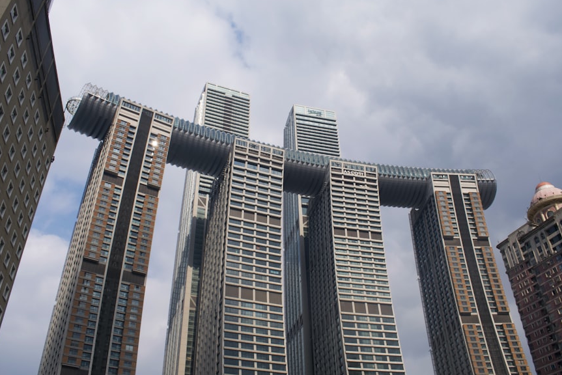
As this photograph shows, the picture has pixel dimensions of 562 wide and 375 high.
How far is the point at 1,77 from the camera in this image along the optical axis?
68235mm

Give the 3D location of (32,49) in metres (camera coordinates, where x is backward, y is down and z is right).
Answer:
(-77.67, -20.05, -36.10)

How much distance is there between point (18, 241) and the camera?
79.2 metres

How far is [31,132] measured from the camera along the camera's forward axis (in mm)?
79671

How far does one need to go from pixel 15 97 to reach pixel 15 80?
2.26m

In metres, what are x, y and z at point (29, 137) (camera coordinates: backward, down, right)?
(-79.17, -7.36, -37.28)

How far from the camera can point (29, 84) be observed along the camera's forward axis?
7717 centimetres

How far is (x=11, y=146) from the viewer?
72487 millimetres

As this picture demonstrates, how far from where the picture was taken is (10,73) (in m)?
70.7

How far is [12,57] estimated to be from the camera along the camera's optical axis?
71170mm

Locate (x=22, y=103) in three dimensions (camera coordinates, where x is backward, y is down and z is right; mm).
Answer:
(-74984, -11800, -36310)

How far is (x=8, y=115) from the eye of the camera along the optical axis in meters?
70.8

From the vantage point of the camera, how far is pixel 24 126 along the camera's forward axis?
76.6m

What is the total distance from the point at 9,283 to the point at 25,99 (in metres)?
26.5
